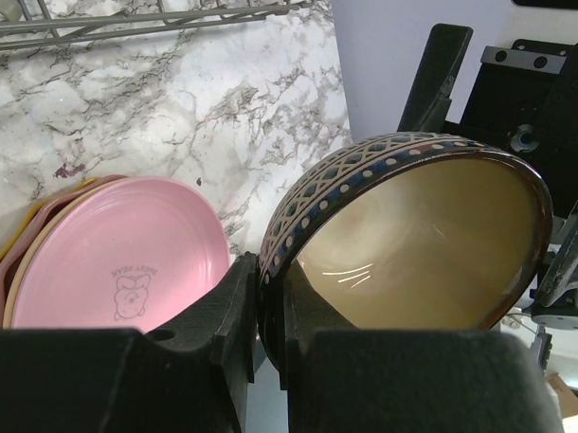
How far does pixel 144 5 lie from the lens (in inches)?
13.84

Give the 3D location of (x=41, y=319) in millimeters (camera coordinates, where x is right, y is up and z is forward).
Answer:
(-160, -67, 236)

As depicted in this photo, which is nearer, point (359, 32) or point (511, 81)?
point (511, 81)

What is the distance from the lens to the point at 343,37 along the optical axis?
739 mm

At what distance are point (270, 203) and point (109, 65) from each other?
0.28 m

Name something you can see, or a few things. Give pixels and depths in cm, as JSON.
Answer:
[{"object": "brown patterned bowl", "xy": [416, 242], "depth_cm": 17.3}]

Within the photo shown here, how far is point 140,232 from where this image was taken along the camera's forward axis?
0.991ft

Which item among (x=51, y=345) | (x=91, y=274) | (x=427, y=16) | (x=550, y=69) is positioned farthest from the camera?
(x=427, y=16)

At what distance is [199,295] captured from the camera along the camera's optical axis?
366mm

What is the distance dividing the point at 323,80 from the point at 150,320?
1.727 ft

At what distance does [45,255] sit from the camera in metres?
0.22

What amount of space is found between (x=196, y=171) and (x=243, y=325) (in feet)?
1.19

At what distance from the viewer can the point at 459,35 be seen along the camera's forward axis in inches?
7.96

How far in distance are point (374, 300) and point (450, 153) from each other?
89 millimetres

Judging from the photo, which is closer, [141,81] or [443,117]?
[443,117]

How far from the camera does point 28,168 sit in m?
0.27

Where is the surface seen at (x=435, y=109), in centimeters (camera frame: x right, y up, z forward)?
(8.0, 5.8, 20.2)

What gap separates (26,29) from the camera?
0.26m
